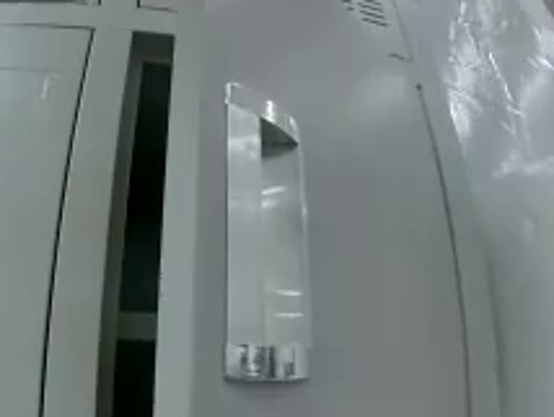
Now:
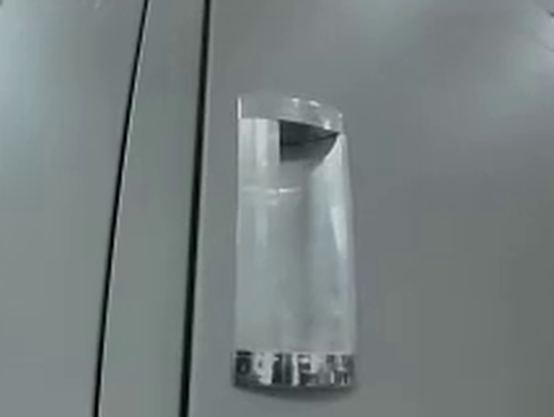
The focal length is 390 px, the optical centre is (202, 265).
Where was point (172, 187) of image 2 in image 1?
[93, 247]
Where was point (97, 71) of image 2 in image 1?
[42, 155]
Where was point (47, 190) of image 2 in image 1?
[8, 247]
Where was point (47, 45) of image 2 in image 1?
[5, 130]
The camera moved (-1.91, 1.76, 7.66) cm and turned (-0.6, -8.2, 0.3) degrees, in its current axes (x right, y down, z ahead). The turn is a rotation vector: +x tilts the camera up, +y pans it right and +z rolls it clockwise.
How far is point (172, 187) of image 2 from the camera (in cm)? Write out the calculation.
Match in image 1: (93, 247)
Lens distortion: small
Corrected for the turn = (93, 247) rotated by (0.6, 8.2, -0.3) degrees = (151, 244)
Shift in y = 244 - 187 = 57 px
Pixels from centre = 244 - 265 = -21 px
Depth = (focal length * move down - pixels from centre * move ahead) / shift = (390 * 1.76 - (-21) * 7.66) / 57 = (686.4 - (-160.86)) / 57 = 847.26 / 57 = 14.9 cm
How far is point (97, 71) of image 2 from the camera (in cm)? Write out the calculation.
Match in image 1: (42, 155)
Lens distortion: too large to triangulate
Depth by eye: about 16.4 cm
